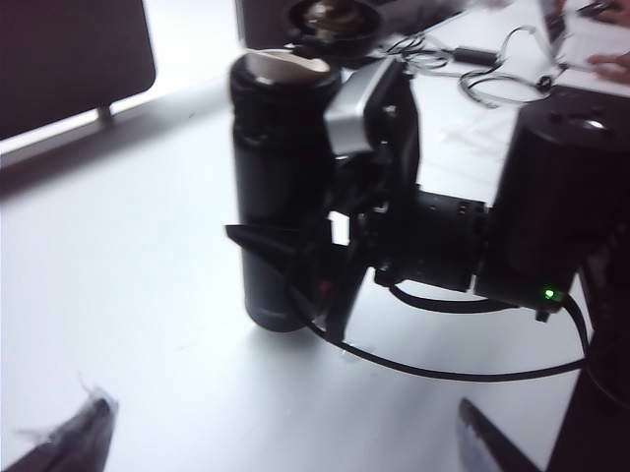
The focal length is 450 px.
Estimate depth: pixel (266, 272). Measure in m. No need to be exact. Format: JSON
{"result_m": 0.31}
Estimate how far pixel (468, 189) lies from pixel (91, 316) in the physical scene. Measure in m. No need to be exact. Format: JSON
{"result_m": 0.45}
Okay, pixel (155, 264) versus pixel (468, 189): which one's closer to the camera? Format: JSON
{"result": "pixel (155, 264)"}
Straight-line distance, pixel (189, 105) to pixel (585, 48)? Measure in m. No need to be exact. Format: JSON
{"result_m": 0.90}
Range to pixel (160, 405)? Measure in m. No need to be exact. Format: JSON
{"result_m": 0.33}
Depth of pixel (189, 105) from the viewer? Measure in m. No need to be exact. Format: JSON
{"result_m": 0.75}
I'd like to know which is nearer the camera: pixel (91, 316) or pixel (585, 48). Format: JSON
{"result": "pixel (91, 316)"}
